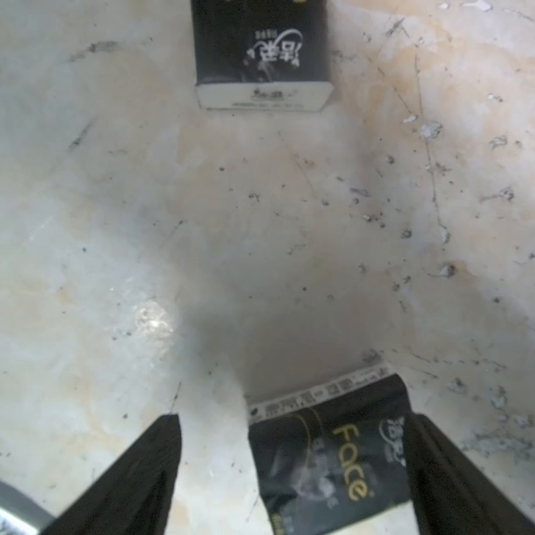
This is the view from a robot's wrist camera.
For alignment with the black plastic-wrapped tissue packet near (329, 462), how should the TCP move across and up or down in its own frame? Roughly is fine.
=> Right: 2 cm and down: 2 cm.
